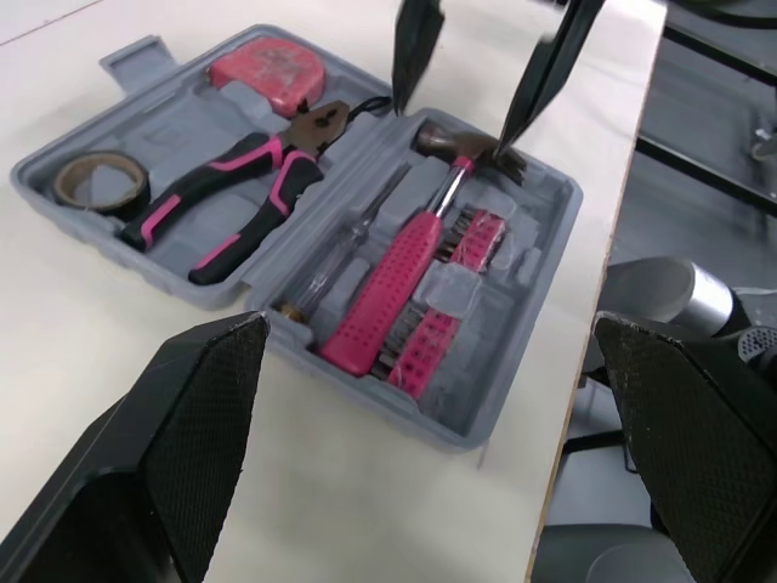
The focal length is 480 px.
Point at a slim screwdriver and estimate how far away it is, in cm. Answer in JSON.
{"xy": [352, 243], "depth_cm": 24.8}
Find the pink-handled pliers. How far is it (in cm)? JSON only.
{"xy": [251, 231], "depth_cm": 23.3}
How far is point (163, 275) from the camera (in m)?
0.208
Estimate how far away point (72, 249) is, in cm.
21.7
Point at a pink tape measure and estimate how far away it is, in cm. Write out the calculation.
Location: (270, 86)
Opposite edges: (229, 53), (322, 94)
Apparent size = √((322 − 229)² + (94 − 53)²) = 102 px
True size ≈ 6.3 cm
Distance = focal length × true size ÷ apparent size = 480 × 6.3 ÷ 102 = 29.6 cm
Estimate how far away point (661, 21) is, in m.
0.526
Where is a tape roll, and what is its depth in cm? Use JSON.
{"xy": [98, 181], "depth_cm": 23.6}
